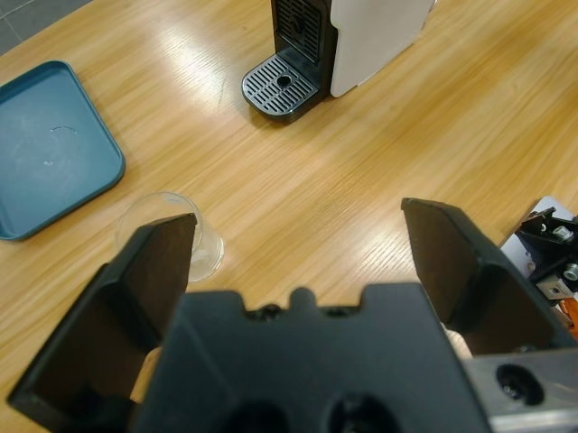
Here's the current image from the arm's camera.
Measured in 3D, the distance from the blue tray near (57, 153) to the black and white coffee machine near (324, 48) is 35 centimetres.
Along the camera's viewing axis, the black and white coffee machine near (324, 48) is 29 centimetres out.
